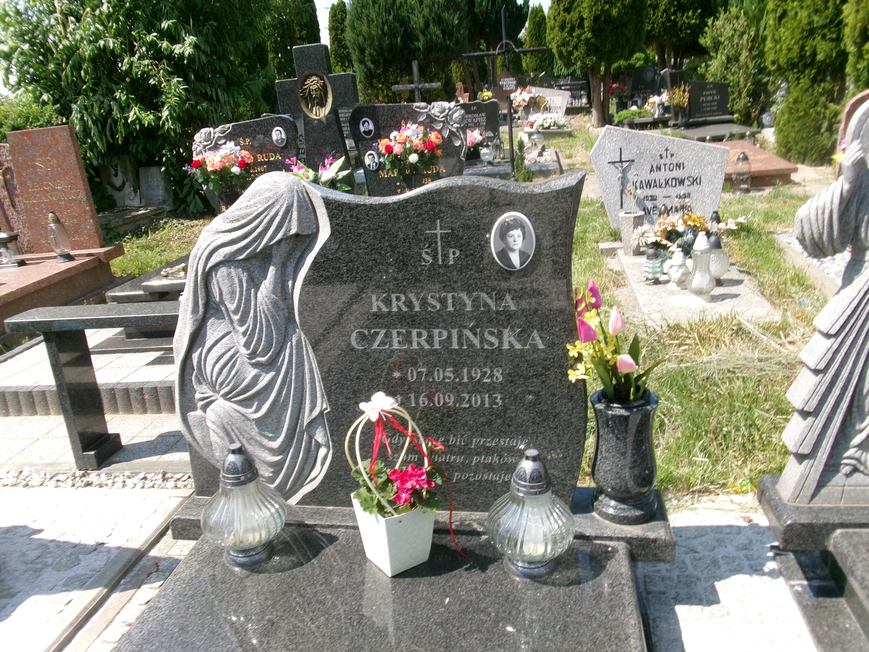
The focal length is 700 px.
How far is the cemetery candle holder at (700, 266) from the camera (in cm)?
327.2
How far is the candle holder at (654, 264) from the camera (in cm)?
360.2
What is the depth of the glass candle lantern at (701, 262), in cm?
327.2
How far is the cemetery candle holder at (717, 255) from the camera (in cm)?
375.0
